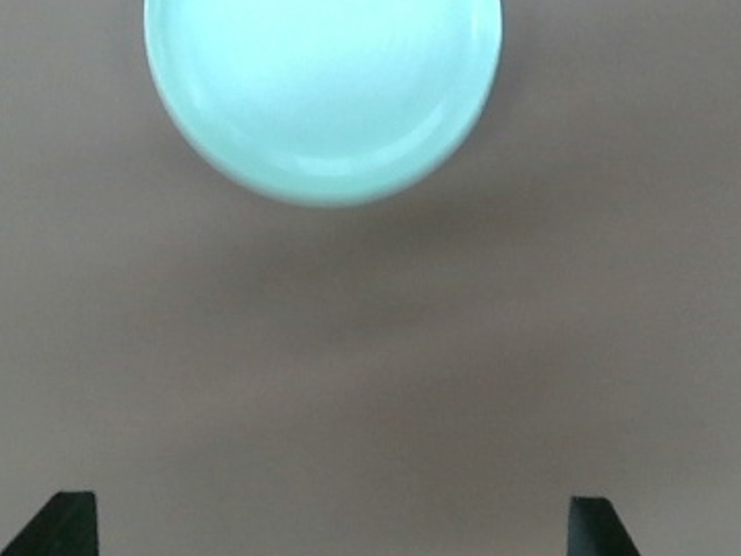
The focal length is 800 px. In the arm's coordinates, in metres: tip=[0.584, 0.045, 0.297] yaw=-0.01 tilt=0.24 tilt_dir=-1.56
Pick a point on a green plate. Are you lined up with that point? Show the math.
Green plate: pixel (322, 19)
Spot straight below the gripper: (362, 151)
Offset right in the picture ≈ -0.020 m
Offset up in the picture ≈ 0.073 m
Picture right, in the arm's axes = (cos(yaw), sin(yaw)) = (cos(-0.01), sin(-0.01)) = (1.000, -0.010)
Picture up, in the arm's axes = (-sin(yaw), cos(yaw)) = (0.010, 1.000)
Move = offset right × picture right + offset up × picture up = -0.020 × (1.000, -0.010) + 0.073 × (0.010, 1.000) = (-0.019, 0.073) m
Target = tip + move = (0.584, 0.045) + (-0.019, 0.073) = (0.565, 0.118) m
Length of the move = √((-0.019)² + 0.073²) = 0.075 m
Lined up (within 0.02 m)? 0.075 ≥ 0.02, so no
